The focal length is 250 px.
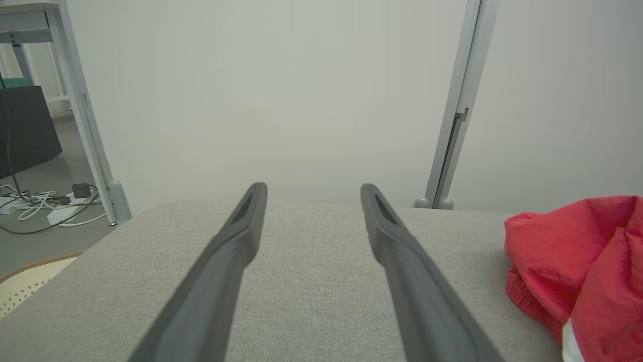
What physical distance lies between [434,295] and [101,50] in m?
0.894

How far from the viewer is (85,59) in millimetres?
624

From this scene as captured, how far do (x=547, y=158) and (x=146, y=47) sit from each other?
1.094 metres

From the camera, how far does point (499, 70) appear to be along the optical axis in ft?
1.876

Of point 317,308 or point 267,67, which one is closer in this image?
point 317,308

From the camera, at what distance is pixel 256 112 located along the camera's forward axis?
2.149ft

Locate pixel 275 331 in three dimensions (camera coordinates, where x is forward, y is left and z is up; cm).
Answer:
(21.6, 4.1, -13.9)

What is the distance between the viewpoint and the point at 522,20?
52.6 centimetres

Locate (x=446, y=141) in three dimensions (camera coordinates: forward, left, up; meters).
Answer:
(0.655, -0.336, 0.092)

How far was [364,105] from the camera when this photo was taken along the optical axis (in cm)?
62.9

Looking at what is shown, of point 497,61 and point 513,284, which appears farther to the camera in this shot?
point 497,61

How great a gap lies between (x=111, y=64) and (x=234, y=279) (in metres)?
0.835

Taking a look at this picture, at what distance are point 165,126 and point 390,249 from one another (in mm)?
784

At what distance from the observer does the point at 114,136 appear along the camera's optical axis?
709mm

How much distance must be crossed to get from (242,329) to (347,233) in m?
0.183

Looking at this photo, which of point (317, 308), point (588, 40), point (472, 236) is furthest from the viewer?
point (588, 40)

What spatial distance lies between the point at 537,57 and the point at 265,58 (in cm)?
64.7

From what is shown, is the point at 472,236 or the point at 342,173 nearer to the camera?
the point at 472,236

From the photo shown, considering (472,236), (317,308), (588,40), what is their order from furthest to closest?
(588,40) > (472,236) > (317,308)

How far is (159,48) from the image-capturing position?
23.75 inches

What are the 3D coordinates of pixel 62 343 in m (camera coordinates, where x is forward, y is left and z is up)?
(0.202, 0.232, -0.151)

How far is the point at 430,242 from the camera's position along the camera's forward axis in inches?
13.16

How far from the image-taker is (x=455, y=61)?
575mm
